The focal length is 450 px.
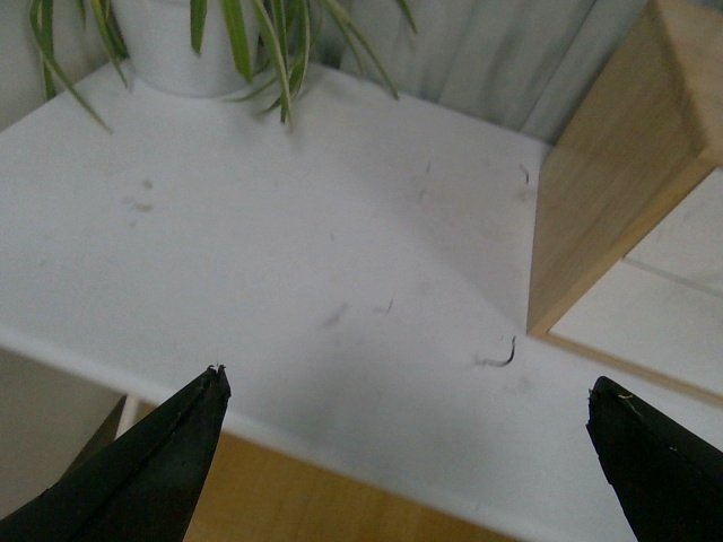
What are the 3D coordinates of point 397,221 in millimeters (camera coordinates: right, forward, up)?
(36, 462, 57)

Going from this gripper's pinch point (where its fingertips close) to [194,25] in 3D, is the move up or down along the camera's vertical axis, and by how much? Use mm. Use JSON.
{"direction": "up", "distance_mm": 203}

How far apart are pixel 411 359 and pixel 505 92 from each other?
1.308 ft

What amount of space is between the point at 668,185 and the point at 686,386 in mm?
219

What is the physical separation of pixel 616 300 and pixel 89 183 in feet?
1.505

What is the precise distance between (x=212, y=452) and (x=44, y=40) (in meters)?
0.499

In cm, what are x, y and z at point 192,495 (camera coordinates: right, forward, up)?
(-3.3, 8.6, -4.2)

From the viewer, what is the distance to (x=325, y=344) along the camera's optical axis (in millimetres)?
357

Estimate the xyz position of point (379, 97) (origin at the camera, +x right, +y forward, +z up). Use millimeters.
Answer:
(23, 598, 239)

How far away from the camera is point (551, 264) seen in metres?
0.400

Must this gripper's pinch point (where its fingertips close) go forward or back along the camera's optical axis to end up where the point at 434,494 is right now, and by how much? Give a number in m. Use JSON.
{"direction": "forward", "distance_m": 0.200}

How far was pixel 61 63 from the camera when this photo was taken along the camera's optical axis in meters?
0.470

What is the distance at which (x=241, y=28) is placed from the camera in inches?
15.56

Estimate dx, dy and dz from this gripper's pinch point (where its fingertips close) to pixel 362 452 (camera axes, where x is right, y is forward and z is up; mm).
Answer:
(-8, 208, -99)

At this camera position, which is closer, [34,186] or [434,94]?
[34,186]

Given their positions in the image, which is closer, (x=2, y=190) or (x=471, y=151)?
(x=2, y=190)

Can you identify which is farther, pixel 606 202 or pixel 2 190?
pixel 2 190

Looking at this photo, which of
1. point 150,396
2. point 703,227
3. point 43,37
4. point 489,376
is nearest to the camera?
point 703,227

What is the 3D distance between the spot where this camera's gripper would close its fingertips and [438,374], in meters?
0.270

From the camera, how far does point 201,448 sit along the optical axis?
8.8 cm

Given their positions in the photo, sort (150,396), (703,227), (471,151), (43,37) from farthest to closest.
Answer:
(471,151) → (43,37) → (150,396) → (703,227)

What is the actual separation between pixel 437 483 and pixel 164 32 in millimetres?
478

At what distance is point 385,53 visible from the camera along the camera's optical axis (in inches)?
22.99

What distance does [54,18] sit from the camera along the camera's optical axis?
0.442 meters

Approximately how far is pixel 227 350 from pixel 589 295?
0.899 feet

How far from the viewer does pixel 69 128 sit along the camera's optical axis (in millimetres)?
449

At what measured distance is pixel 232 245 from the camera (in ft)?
1.316
